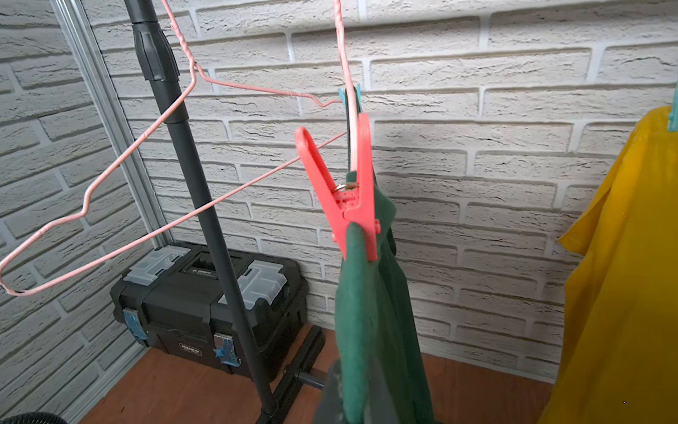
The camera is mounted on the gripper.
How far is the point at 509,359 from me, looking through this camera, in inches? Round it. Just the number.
25
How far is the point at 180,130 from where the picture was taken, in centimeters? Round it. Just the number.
35
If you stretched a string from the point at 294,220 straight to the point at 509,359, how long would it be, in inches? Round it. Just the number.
21
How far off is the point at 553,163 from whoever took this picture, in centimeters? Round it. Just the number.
45
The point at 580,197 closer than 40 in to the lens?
Yep.
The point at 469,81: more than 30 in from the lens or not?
Nope.
